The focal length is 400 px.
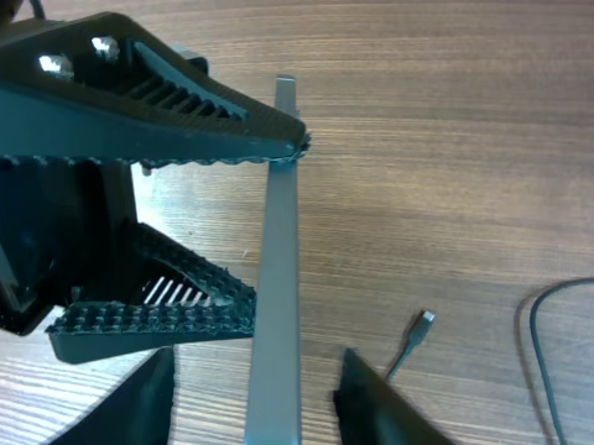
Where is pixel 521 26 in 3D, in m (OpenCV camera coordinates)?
(0.222, -0.195, 0.420)

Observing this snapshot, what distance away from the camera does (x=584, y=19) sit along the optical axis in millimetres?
416

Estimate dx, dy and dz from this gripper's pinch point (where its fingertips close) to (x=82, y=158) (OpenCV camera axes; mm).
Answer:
(-45, -51, 3)

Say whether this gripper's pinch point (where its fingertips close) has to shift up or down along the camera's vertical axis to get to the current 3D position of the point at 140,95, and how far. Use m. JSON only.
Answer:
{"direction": "up", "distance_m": 0.072}

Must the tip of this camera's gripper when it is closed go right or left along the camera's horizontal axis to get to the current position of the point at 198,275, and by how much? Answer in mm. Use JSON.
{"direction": "left", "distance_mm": 31}

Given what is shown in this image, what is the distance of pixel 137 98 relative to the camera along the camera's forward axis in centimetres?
11.4

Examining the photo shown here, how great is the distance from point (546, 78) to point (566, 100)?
0.028 m

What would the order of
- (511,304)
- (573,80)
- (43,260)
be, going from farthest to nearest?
(573,80)
(511,304)
(43,260)

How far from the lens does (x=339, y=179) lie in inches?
15.66

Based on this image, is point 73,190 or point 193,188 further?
point 193,188

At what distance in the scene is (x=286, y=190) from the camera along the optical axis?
0.111 meters

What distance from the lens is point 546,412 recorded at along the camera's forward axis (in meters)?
0.342

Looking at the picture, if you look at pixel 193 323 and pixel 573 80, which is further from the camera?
pixel 573 80

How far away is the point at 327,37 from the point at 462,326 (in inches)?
12.50

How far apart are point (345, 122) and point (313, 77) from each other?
63mm

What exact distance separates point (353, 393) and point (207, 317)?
79mm

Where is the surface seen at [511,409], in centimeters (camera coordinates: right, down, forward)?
(17.4, 15.3, 34.4)

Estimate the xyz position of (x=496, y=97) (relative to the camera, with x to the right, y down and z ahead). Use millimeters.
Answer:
(191, -121, 405)

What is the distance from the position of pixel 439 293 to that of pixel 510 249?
0.073 m

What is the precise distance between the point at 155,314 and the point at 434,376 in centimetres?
28.5

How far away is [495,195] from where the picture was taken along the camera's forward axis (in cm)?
38.4

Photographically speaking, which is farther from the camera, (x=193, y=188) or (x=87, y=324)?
(x=193, y=188)

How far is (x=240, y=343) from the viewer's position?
1.210 ft

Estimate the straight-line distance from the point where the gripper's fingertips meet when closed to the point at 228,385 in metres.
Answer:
0.295

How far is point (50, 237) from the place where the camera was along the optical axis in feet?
0.429

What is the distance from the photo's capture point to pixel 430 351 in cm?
35.7

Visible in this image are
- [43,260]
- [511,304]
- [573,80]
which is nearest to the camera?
[43,260]
